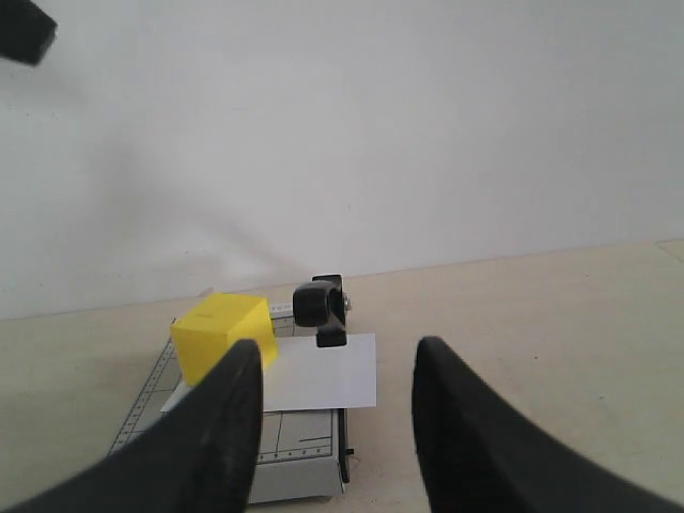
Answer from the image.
Which of the yellow cube at (224, 320) and the grey gridded cutter board at (297, 465) is the more distant one from the gripper's fingertips? Answer in JSON.
Answer:
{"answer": "yellow cube"}
Toward the white paper at (310, 376) in the image: is the grey gridded cutter board at (297, 465) moved up or down? Answer in JSON.
Answer:
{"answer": "up"}
Say right or left: where is the white paper at (310, 376) relative to the gripper jaws in the photo? Answer in JSON.
Answer:
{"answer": "left"}
